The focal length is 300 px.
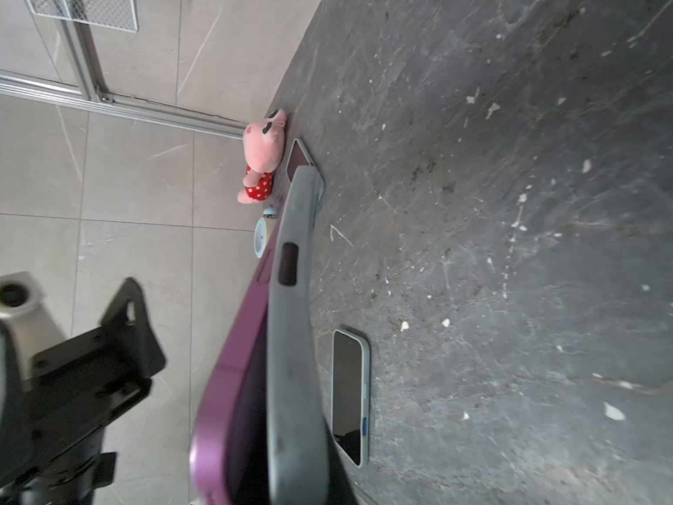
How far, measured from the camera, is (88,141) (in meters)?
0.653

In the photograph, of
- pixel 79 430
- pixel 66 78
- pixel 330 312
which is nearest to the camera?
pixel 79 430

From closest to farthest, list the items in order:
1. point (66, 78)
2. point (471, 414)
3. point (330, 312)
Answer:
point (471, 414) → point (330, 312) → point (66, 78)

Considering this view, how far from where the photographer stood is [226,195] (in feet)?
2.663

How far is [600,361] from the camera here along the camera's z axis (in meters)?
0.193

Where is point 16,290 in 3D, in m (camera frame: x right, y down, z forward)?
(-0.257, 0.028, 0.202)

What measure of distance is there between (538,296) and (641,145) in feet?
0.307

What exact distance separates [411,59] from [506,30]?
0.102 meters

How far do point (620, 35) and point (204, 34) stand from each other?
642mm

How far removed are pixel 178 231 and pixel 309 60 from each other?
497 millimetres

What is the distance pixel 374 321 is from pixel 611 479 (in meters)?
0.213

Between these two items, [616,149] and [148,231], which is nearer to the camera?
[616,149]

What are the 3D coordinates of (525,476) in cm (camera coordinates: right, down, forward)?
(12.9, 14.6, 22.3)

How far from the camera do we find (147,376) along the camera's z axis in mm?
215

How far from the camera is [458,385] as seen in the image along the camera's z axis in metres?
0.269

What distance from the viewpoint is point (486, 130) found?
256mm

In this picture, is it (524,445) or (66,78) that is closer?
(524,445)

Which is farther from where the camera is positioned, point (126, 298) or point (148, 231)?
point (148, 231)

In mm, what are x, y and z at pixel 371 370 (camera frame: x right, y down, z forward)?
(39, 136, 368)

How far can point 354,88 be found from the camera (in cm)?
41.8

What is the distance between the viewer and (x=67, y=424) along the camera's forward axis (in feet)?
0.547

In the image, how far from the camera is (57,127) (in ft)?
2.043

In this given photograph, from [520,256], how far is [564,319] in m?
0.045
